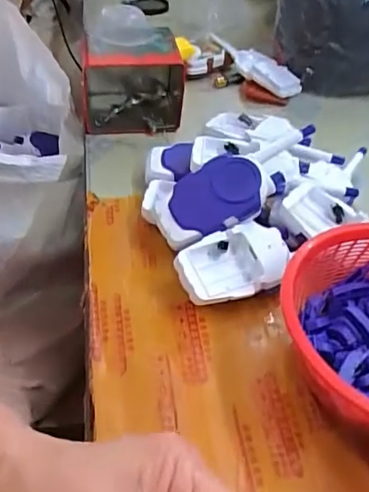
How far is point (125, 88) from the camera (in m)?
0.604
